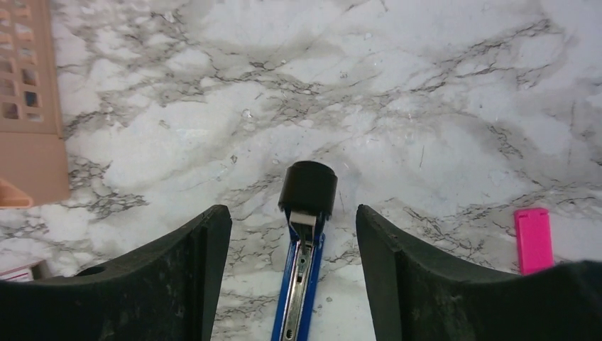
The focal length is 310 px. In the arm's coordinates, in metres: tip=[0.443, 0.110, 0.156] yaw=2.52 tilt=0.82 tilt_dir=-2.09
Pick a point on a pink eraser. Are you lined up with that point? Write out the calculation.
Pink eraser: pixel (532, 219)
Where the gripper would land if lowered vertically: (291, 211)
Gap right in the picture ≈ 0.193 m
Gap up in the picture ≈ -0.032 m
Picture right, in the arm's axes = (cos(yaw), sin(yaw)) = (cos(2.52), sin(2.52)) = (-0.813, 0.582)
Picture up, in the arm's axes = (-sin(yaw), cos(yaw)) = (-0.582, -0.813)
Move = gap right × picture right + gap up × picture up = 0.193 × (-0.813, 0.582) + (-0.032) × (-0.582, -0.813) = (-0.138, 0.138) m
Goal = tip + move = (0.443, 0.110) + (-0.138, 0.138) = (0.305, 0.248) m
Length of the move = √((-0.138)² + 0.138²) = 0.195 m
Lined up (within 0.02 m)? 0.195 ≥ 0.02, so no
